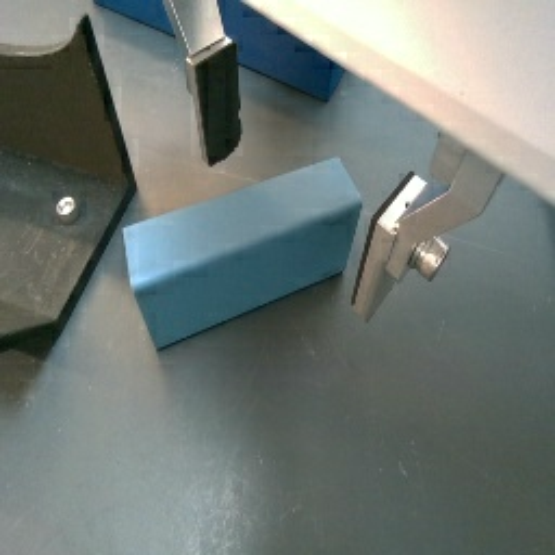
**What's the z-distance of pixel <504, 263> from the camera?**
18.8 cm.

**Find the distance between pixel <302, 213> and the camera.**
14.4 cm.

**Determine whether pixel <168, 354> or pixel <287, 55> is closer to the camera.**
Pixel <168, 354>.

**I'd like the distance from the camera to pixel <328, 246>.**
15.8 cm.

